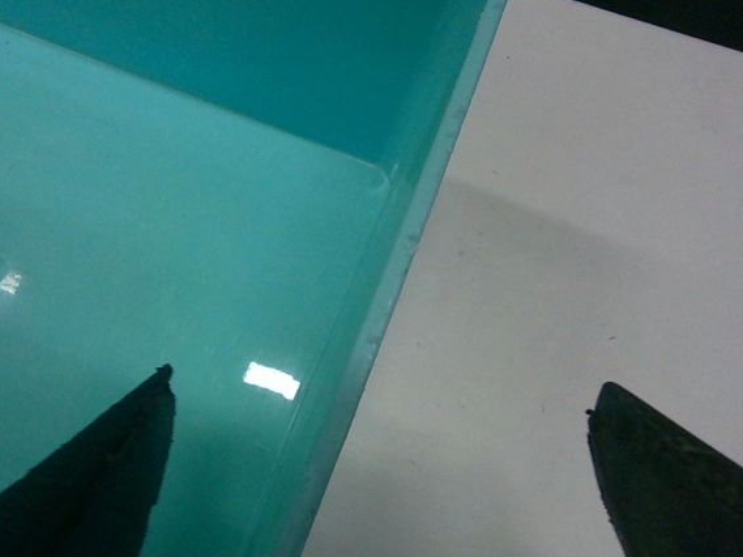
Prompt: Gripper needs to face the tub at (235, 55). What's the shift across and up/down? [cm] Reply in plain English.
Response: 4.7 cm left and 4.4 cm up in the gripper's own frame.

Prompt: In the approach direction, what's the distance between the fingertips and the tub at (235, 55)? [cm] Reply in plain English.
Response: Estimated 12.7 cm.

